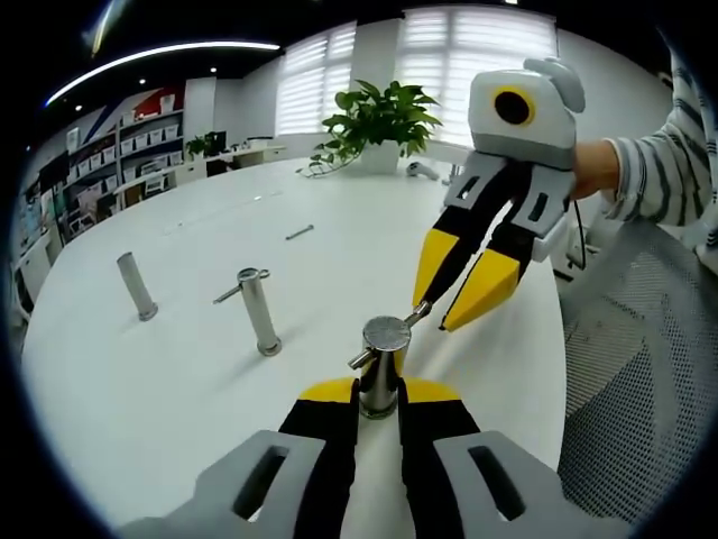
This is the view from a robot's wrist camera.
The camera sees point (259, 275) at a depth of 12.4 cm.
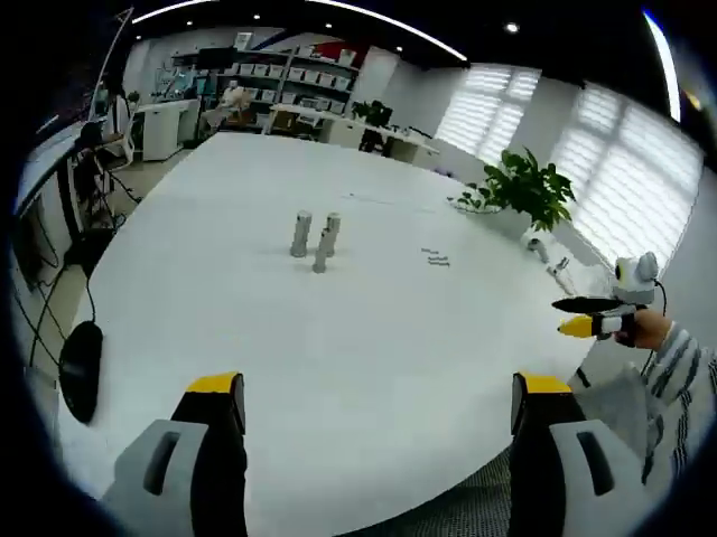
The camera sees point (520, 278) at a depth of 56.2 cm.
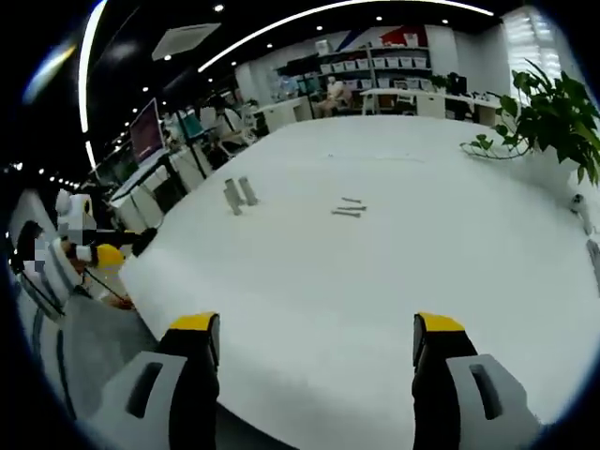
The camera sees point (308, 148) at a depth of 63.4 cm.
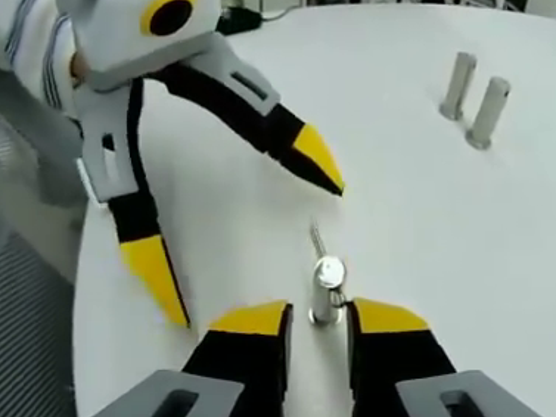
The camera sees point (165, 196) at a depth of 23.0 cm.
